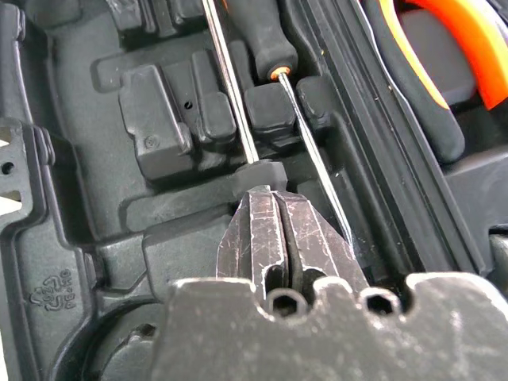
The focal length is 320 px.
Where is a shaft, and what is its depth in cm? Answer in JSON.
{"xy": [307, 138], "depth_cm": 12.8}
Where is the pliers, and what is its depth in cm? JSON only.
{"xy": [471, 20], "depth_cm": 13.1}
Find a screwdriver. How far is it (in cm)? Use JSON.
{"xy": [256, 19], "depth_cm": 13.6}
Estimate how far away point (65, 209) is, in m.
0.122
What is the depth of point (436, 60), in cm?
13.4
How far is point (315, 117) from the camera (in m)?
0.126
